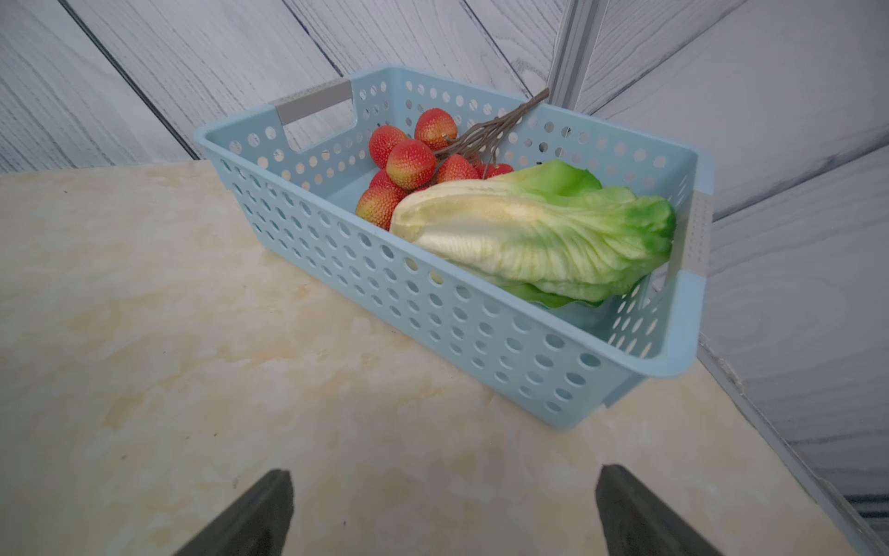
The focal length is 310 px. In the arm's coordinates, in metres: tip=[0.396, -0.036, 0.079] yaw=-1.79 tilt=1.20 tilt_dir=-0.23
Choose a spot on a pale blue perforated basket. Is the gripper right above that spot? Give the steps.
Pale blue perforated basket: at (563, 360)
Where the gripper would land: (435, 516)
Offset right in the image ≈ 0.050 m
Offset up in the image ≈ 0.042 m
Image right, in the arm's axes = (cos(yaw), sin(yaw)) = (cos(-1.79), sin(-1.79)) = (-0.217, -0.976)
Image up, in the arm's axes = (-sin(yaw), cos(yaw)) = (0.976, -0.217)
Move = offset right × image right + offset up × image up = 0.050 × (-0.217, -0.976) + 0.042 × (0.976, -0.217) = (0.030, -0.058) m
Target = tip + move = (0.396, -0.036) + (0.030, -0.058) = (0.426, -0.094) m
Distance to move = √(0.030² + (-0.058)²) = 0.065 m
Lined up (within 0.02 m)? 0.065 ≥ 0.02, so no
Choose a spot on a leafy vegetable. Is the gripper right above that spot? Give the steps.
Leafy vegetable: at (563, 240)
Where the gripper would land: (435, 516)
Offset right in the image ≈ 0.065 m
Offset up in the image ≈ 0.108 m
Image right, in the arm's axes = (cos(yaw), sin(yaw)) = (cos(-1.79), sin(-1.79)) = (-0.217, -0.976)
Image up, in the arm's axes = (-sin(yaw), cos(yaw)) = (0.976, -0.217)
Move = offset right × image right + offset up × image up = 0.065 × (-0.217, -0.976) + 0.108 × (0.976, -0.217) = (0.091, -0.087) m
Target = tip + move = (0.396, -0.036) + (0.091, -0.087) = (0.487, -0.123) m
Distance to move = √(0.091² + (-0.087)²) = 0.126 m
Lined up (within 0.02 m)? 0.126 ≥ 0.02, so no
